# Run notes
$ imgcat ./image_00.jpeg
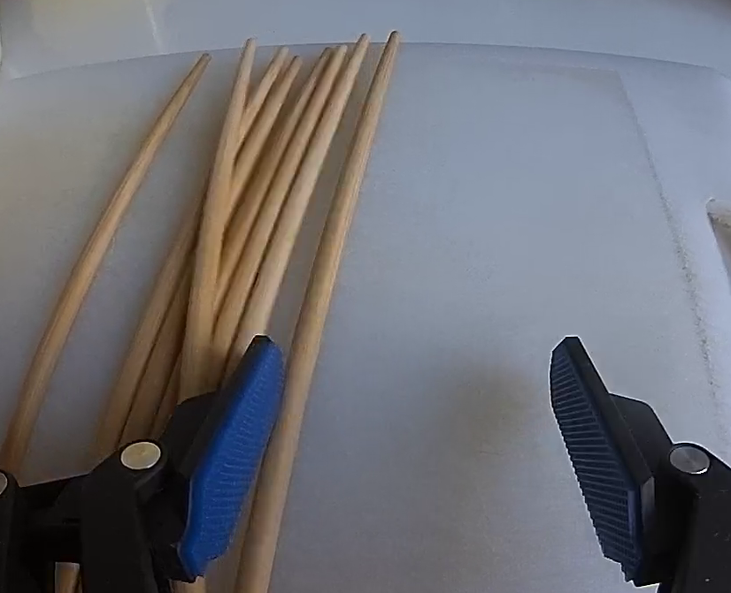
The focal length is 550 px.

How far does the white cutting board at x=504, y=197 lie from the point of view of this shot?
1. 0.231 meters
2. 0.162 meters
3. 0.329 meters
2. 0.162 meters

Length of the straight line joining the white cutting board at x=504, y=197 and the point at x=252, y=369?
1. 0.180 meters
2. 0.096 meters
2. 0.096 meters

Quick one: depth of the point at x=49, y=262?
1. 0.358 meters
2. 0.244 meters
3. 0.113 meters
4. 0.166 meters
4. 0.166 meters

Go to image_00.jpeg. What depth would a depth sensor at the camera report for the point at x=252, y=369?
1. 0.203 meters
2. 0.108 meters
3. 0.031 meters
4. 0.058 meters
2. 0.108 meters

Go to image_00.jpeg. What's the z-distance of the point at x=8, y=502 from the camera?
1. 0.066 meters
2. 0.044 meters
1. 0.066 meters

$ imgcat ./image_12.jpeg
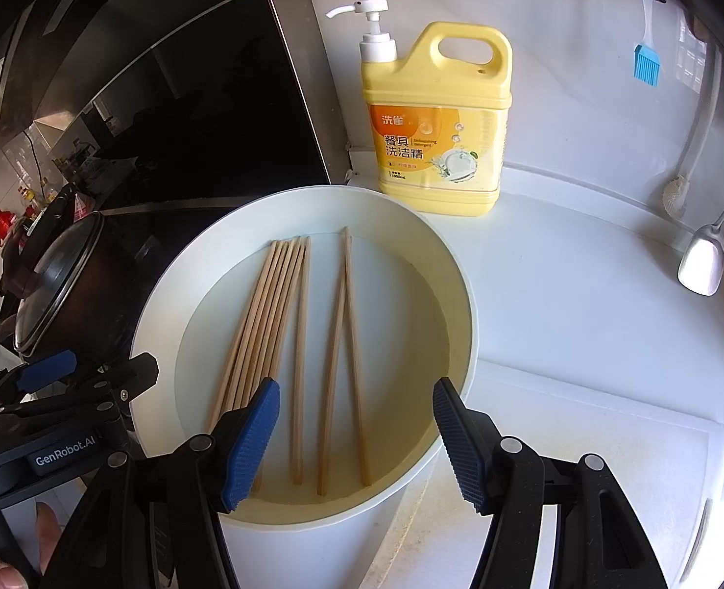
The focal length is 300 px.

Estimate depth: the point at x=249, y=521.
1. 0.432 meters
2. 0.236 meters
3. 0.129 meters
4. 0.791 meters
3. 0.129 meters

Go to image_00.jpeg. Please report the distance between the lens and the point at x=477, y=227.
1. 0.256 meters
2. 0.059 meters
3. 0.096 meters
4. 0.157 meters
4. 0.157 meters

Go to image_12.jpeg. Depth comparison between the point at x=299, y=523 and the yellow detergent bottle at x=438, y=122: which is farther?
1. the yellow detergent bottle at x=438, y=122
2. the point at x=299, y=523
1. the yellow detergent bottle at x=438, y=122

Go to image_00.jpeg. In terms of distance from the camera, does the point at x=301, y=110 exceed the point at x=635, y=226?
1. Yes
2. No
1. Yes

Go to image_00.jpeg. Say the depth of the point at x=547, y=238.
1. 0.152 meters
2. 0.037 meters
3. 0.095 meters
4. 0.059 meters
1. 0.152 meters

